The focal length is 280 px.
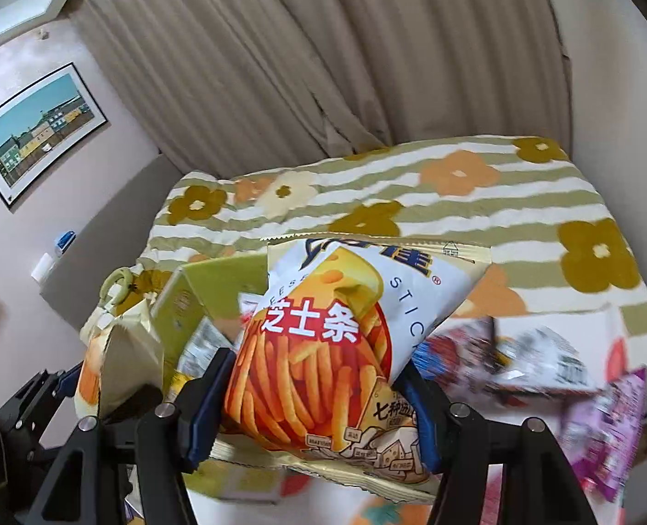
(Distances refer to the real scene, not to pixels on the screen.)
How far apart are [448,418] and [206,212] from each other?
131.7 cm

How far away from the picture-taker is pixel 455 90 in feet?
3.259

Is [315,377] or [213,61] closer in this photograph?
[315,377]

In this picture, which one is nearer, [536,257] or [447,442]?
[447,442]

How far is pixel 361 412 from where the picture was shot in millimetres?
76

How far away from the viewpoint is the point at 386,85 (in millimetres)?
1079

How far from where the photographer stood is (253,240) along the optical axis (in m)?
1.038

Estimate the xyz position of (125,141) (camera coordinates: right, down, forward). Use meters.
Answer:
(-1.149, -0.743, 1.245)

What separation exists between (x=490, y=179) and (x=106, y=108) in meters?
1.963

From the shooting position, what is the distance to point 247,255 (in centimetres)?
41.1

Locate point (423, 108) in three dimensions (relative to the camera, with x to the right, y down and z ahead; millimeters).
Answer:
(460, -710, 1094)

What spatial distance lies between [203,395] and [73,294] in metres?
1.343

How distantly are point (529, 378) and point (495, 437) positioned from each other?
7.76 inches

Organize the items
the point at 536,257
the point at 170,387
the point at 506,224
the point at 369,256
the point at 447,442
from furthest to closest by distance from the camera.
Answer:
the point at 506,224
the point at 536,257
the point at 170,387
the point at 369,256
the point at 447,442

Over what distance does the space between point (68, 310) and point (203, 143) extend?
1.150 m

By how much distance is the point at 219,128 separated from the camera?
135.8 cm

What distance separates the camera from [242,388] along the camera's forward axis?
0.276 feet

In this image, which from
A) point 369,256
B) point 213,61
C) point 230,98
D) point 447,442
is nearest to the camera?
point 447,442

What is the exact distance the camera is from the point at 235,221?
3.839 feet

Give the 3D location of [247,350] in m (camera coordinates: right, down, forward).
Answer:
(-0.026, 0.030, 0.090)

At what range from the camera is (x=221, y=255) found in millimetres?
1057

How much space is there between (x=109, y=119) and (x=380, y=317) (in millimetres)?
1857

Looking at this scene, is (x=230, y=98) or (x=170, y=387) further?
(x=230, y=98)
